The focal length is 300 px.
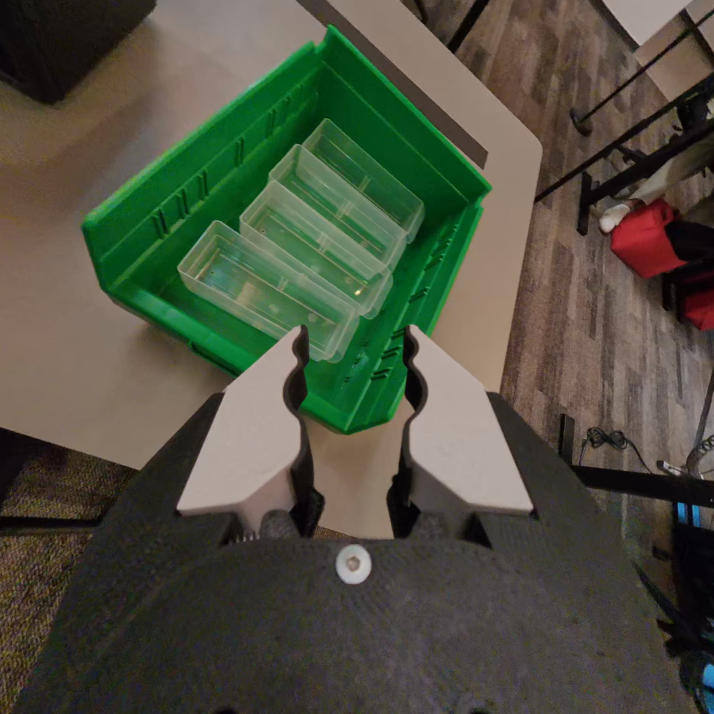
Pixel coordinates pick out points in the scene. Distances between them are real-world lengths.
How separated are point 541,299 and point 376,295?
1674 mm

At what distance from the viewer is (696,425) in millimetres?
2116

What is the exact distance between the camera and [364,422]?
0.758 feet

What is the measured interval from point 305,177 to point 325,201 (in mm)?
32

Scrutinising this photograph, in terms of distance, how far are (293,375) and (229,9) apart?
0.492m

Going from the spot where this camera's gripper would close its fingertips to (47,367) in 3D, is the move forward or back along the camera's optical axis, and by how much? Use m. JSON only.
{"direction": "forward", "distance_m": 0.064}

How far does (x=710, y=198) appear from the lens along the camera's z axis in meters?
1.978

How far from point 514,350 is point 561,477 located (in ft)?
5.121

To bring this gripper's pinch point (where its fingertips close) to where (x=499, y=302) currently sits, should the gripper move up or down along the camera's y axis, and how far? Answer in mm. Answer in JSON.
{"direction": "up", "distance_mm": 66}

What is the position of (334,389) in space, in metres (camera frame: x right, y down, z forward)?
(-0.023, 0.033, 0.306)

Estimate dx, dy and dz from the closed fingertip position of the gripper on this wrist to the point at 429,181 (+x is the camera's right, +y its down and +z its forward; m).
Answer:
(0.081, -0.182, 0.184)

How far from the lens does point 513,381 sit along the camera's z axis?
1.404 metres

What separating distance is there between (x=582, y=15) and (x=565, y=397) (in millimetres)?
3712

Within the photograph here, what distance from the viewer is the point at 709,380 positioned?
7.729 ft

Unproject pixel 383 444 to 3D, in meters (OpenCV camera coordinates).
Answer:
(0.029, 0.092, 0.317)

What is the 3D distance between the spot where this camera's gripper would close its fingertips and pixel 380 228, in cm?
23.1

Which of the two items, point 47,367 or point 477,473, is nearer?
point 477,473

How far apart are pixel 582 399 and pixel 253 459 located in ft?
6.497

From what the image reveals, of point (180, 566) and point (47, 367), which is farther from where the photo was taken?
point (47, 367)

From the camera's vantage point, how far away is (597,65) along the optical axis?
268.7cm

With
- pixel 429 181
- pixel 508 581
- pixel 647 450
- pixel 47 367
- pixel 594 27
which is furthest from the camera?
pixel 594 27

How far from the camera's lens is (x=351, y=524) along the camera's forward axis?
0.935 ft

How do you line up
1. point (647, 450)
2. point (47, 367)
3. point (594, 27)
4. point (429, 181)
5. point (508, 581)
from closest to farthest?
point (508, 581), point (47, 367), point (429, 181), point (647, 450), point (594, 27)

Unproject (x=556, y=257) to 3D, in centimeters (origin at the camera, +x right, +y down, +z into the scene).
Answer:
(118.5, -59.1, 177.9)

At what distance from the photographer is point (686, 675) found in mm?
1348

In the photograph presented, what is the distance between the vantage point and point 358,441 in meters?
0.306
